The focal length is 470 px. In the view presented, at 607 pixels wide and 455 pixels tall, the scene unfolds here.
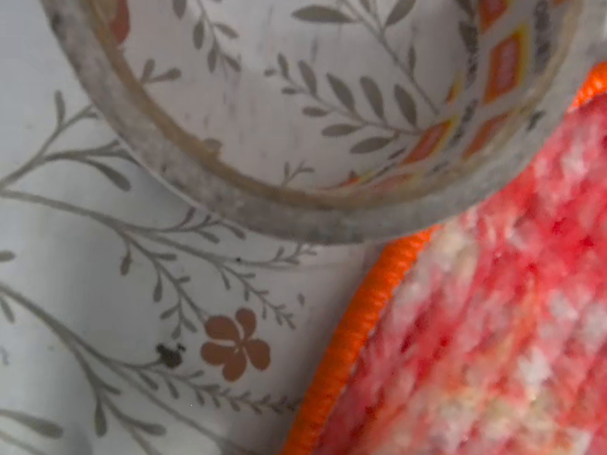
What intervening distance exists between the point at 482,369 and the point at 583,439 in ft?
0.094

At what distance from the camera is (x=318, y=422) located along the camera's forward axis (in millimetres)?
93

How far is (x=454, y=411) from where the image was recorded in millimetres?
104

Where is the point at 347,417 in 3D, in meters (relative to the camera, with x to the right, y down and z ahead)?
(0.008, 0.035, 0.096)

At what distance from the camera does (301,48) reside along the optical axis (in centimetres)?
9.3

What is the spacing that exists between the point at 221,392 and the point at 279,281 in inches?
0.97

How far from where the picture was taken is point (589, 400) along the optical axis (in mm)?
113

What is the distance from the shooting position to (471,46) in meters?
0.104

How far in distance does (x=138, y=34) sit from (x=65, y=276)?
0.044 m

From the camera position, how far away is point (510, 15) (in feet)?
0.313

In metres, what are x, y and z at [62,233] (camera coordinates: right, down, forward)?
(-0.045, 0.001, 0.083)

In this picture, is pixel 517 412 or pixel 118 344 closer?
pixel 118 344

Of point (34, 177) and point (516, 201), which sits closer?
point (34, 177)

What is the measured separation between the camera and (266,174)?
9.4 centimetres

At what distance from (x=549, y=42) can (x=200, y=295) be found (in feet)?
0.241

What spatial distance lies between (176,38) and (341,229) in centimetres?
4.6

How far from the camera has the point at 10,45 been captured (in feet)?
0.252

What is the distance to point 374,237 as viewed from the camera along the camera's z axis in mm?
77

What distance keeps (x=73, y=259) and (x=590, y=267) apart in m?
0.107

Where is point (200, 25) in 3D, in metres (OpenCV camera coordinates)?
(-0.020, -0.035, 0.087)
